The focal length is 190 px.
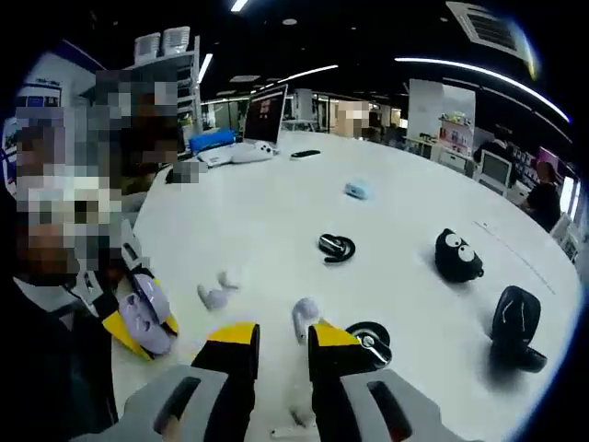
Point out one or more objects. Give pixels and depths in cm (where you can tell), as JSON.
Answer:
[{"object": "white earbud", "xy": [303, 317], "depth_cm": 14.0}, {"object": "open black case", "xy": [516, 318]}, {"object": "laptop", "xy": [267, 111], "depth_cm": 63.7}, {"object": "white table", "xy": [276, 212], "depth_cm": 28.7}, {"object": "light blue case", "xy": [357, 191], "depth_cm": 31.9}]

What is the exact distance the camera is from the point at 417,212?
282mm

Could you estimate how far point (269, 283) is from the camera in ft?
0.57

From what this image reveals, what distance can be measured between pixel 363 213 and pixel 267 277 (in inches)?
7.13

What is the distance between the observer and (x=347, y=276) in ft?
0.58

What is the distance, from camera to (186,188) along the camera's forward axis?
1.346 ft

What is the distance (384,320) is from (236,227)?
0.21 metres

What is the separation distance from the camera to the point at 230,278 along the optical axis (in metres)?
0.17

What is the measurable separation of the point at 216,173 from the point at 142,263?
15.91 inches

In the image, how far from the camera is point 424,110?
3067mm

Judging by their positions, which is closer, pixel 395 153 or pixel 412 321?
pixel 412 321

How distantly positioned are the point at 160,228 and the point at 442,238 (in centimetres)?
39.1

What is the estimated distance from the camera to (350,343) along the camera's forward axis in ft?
0.25

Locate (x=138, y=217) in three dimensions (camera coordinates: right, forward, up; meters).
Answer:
(-0.294, 0.301, 0.030)

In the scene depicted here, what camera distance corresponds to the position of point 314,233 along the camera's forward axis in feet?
0.78

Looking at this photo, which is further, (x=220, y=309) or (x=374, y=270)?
(x=374, y=270)

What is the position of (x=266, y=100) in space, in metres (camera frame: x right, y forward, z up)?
(-0.082, 0.633, 0.520)

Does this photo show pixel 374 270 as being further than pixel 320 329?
Yes
